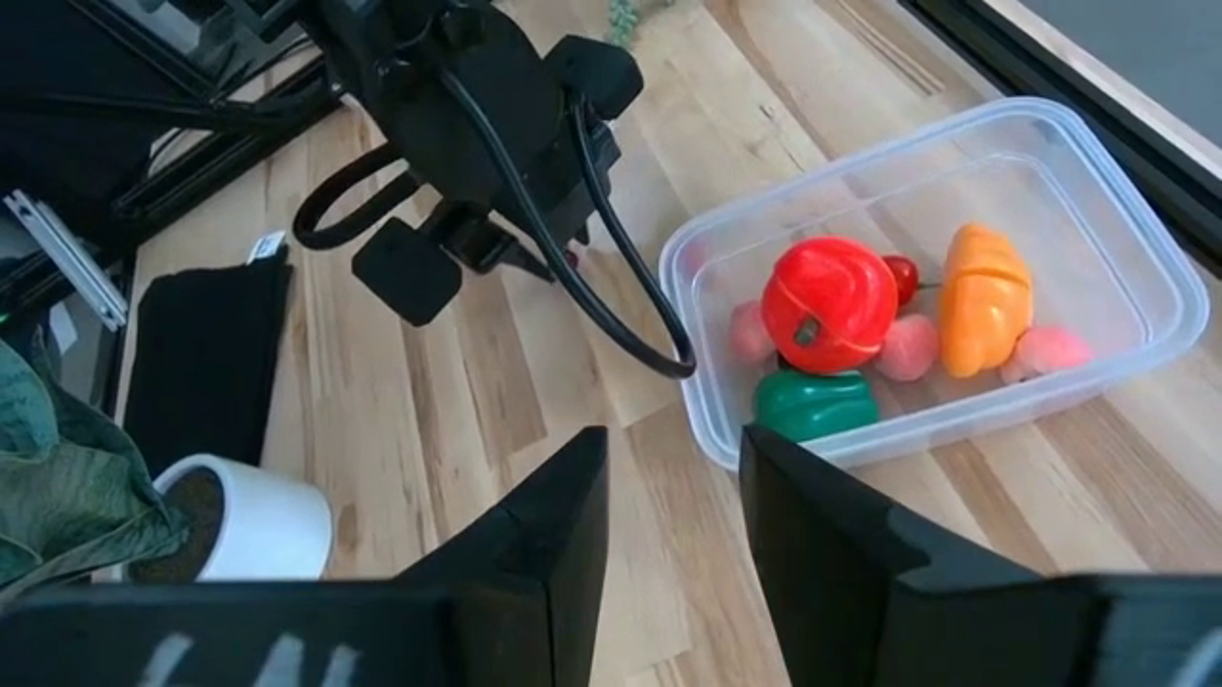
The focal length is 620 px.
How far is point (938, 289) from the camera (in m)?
0.313
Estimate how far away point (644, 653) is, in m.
0.301
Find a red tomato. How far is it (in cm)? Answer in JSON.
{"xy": [829, 292], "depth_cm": 26.1}
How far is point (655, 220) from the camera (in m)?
0.409
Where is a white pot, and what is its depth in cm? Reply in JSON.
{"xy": [273, 537], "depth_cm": 36.7}
